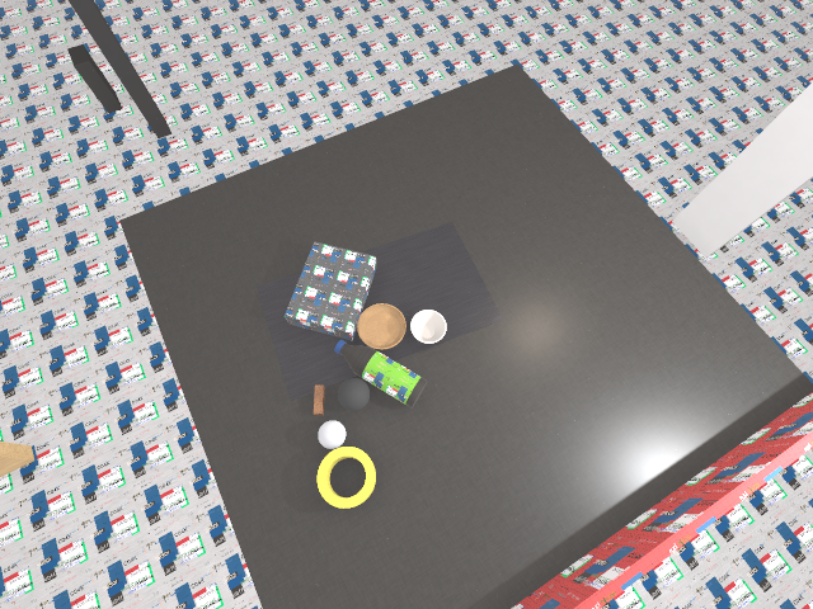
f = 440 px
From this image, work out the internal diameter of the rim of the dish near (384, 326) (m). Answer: 0.106 meters
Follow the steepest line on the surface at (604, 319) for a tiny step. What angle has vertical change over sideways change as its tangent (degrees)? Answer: 0 deg
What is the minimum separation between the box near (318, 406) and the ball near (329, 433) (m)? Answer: 0.021 meters
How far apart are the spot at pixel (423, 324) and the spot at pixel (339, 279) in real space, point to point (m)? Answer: 0.219 meters
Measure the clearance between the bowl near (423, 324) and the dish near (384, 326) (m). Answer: 0.015 meters
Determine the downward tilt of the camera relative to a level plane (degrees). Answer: 66 deg
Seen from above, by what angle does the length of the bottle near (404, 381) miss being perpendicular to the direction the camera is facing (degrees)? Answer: 31 deg
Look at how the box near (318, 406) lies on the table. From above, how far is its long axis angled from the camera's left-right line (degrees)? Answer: 88 deg
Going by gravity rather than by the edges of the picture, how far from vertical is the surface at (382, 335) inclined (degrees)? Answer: 90 deg
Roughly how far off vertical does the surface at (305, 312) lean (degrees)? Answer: 89 deg
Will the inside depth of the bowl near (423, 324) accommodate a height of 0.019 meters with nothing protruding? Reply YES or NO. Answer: YES
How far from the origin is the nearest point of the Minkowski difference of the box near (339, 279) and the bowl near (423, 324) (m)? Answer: 0.120 meters
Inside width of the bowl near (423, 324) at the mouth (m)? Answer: 0.075 meters
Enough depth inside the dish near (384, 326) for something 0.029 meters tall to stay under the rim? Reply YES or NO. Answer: NO
